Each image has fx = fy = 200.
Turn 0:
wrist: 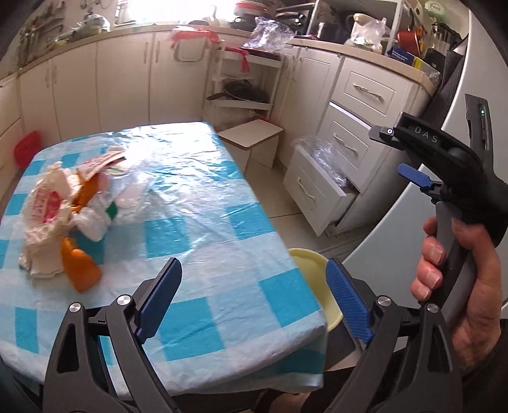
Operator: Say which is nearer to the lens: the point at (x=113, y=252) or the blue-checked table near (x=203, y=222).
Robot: The point at (x=113, y=252).
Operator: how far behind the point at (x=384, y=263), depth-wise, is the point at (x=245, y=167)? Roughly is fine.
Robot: Roughly 42cm.
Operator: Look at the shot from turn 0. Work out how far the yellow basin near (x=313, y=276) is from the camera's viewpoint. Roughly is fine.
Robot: Roughly 47cm.
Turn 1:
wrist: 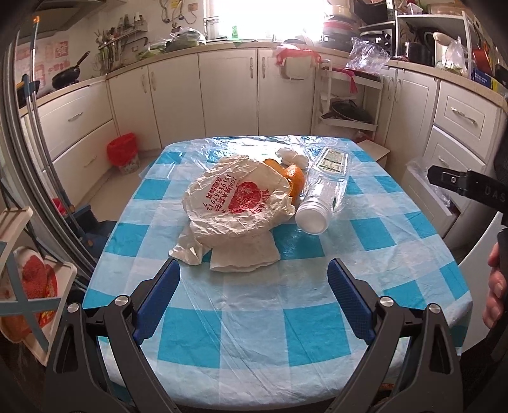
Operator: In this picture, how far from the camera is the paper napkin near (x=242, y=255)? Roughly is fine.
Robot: Roughly 20cm.
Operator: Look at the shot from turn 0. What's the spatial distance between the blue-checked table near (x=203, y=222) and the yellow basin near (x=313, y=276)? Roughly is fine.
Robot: Roughly 36cm.
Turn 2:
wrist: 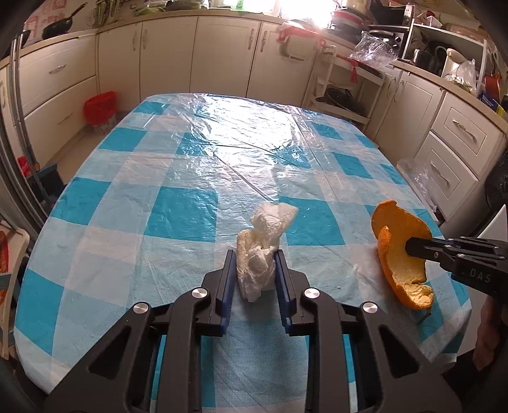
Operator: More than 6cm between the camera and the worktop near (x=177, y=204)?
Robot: Yes.
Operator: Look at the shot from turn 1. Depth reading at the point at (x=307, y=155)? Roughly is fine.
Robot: Roughly 38cm.
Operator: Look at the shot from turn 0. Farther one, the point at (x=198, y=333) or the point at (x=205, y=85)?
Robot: The point at (x=205, y=85).
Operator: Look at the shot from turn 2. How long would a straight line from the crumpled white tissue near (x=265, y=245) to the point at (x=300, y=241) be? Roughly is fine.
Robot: Roughly 5cm.
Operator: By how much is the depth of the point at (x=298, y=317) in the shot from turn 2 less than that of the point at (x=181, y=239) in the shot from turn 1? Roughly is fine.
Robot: 15cm.
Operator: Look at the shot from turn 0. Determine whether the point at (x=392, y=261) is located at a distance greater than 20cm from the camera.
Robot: Yes.
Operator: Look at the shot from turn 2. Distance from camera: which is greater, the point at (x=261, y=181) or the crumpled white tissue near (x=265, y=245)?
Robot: The point at (x=261, y=181).
